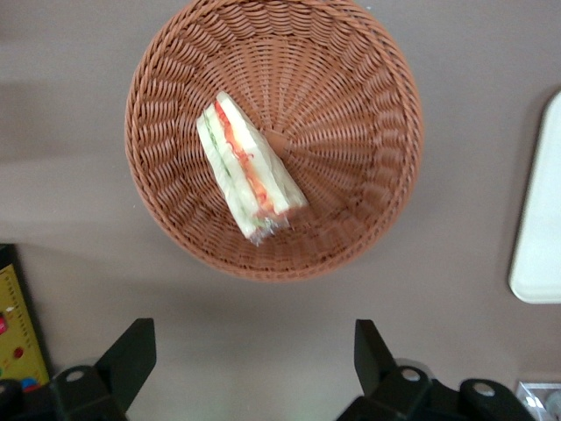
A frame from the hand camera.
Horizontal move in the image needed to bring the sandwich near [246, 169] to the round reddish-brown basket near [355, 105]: right.
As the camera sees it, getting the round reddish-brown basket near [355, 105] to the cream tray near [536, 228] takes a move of 23.0 cm right, 13.0 cm down and 5.3 cm forward.
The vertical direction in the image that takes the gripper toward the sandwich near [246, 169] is up.
